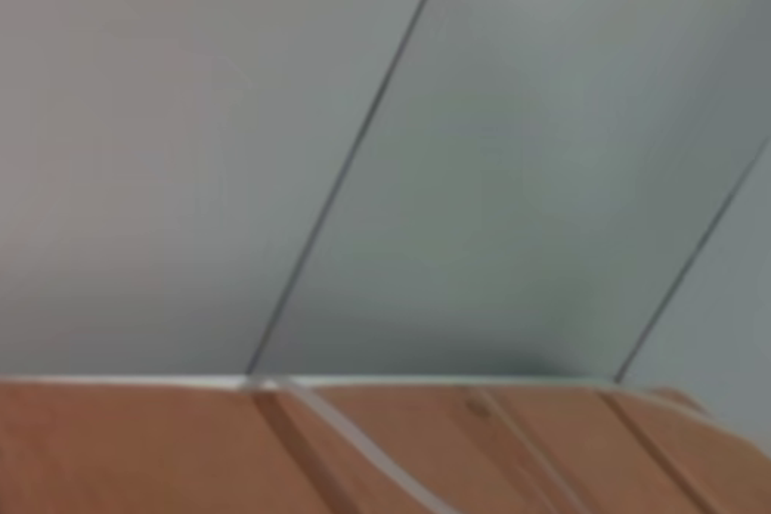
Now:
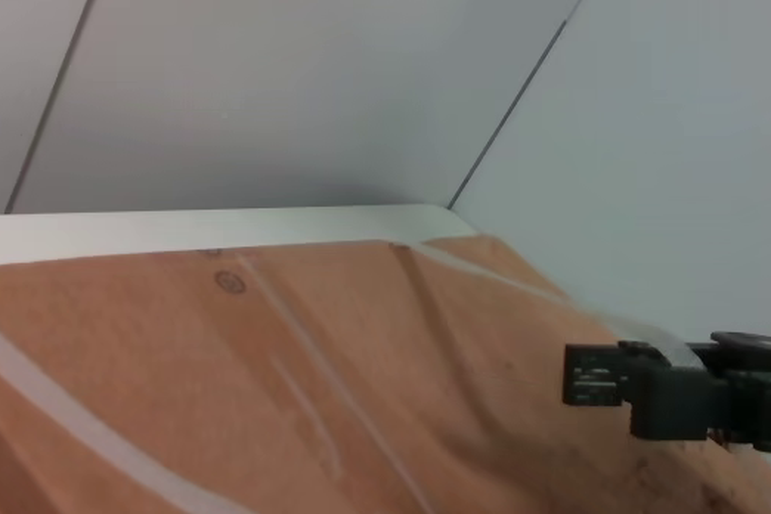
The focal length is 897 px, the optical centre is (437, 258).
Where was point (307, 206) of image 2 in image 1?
[487, 378]
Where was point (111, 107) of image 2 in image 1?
[333, 292]
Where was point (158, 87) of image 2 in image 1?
[370, 275]
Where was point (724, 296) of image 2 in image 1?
out of view
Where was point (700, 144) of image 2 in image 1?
out of view
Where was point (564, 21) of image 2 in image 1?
[718, 207]
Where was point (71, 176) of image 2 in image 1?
[297, 352]
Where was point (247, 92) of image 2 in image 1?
[440, 277]
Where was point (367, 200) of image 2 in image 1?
[539, 373]
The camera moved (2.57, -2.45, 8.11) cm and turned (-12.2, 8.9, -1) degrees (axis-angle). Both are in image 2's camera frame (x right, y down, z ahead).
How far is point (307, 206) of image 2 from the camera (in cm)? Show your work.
Match in image 1: (487, 378)
Lens distortion: small
Corrected for the turn = (487, 378) rotated by (12.2, -8.9, 1) degrees = (346, 185)
Shift in x = 346 − 307 = 39 px
Pixels from centre = 346 − 437 = -91 px
Depth = (focal length × move right − pixels from centre × move ahead) ÷ shift = (897 × 2.57 − (-91) × 8.11) ÷ 39 = (2305.29 − (-738.01)) ÷ 39 = 3043.3 ÷ 39 = 78.0 cm
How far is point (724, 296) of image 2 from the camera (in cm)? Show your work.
Match in image 1: out of view, so can't triangulate
Depth by eye ≈ 74.5 cm
